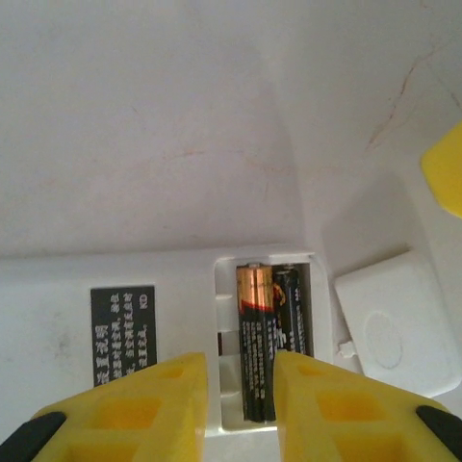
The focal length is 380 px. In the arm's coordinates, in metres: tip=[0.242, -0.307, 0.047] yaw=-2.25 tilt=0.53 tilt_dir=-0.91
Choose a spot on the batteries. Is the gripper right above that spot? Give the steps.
Batteries: pixel (271, 337)
Where the gripper would land: (234, 357)
Offset right in the picture ≈ 0.010 m
Offset up in the picture ≈ 0.005 m
Picture right, in the arm's axes = (cos(yaw), sin(yaw)) = (cos(-2.25), sin(-2.25)) = (-0.628, -0.778)
Picture up, in the arm's axes = (-sin(yaw), cos(yaw)) = (0.778, -0.628)
Move = offset right × picture right + offset up × picture up = 0.010 × (-0.628, -0.778) + 0.005 × (0.778, -0.628) = (-0.002, -0.011) m
Target = tip + move = (0.242, -0.307) + (-0.002, -0.011) = (0.240, -0.318) m
Distance to move = √((-0.002)² + (-0.011)²) = 0.011 m
Lined up (within 0.02 m)? 0.011 < 0.02, so yes
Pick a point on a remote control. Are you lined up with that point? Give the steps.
Remote control: pixel (42, 337)
Where the gripper would land: (234, 357)
Offset right in the picture ≈ -0.052 m
Offset up in the picture ≈ 0.007 m
Picture right, in the arm's axes = (cos(yaw), sin(yaw)) = (cos(-2.25), sin(-2.25)) = (-0.628, -0.778)
Picture up, in the arm's axes = (-sin(yaw), cos(yaw)) = (0.778, -0.628)
Move = offset right × picture right + offset up × picture up = -0.052 × (-0.628, -0.778) + 0.007 × (0.778, -0.628) = (0.038, 0.036) m
Target = tip + move = (0.242, -0.307) + (0.038, 0.036) = (0.280, -0.271) m
Distance to move = √(0.038² + 0.036²) = 0.052 m
Lined up (within 0.02 m)? 0.052 ≥ 0.02, so no
